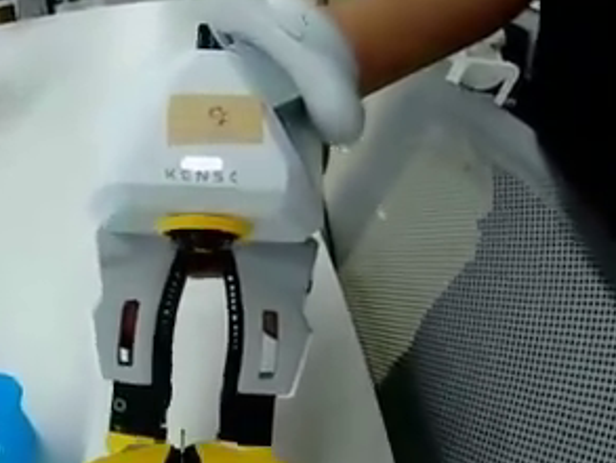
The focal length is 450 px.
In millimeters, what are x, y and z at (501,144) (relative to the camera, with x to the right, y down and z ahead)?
(137, -59, 285)

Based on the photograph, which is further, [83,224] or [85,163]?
[85,163]

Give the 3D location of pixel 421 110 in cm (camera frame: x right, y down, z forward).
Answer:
(9.5, -9.5, 34.2)

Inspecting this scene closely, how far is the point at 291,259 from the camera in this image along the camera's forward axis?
175 millimetres

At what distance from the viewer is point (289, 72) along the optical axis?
11.8 cm

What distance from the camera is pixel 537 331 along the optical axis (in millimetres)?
231

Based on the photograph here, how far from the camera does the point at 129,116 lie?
0.359 ft

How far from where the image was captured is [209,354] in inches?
10.98

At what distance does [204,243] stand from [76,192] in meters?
0.35

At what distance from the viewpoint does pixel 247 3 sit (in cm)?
11.5

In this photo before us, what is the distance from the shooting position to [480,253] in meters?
0.29

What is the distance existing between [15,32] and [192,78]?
152.1 centimetres

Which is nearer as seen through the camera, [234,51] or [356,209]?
[234,51]

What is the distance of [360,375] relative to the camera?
0.28 m

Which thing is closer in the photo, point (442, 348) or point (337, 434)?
point (337, 434)

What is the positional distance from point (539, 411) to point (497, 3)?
0.759ft

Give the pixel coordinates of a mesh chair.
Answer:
[551, 367]

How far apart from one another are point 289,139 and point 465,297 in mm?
223
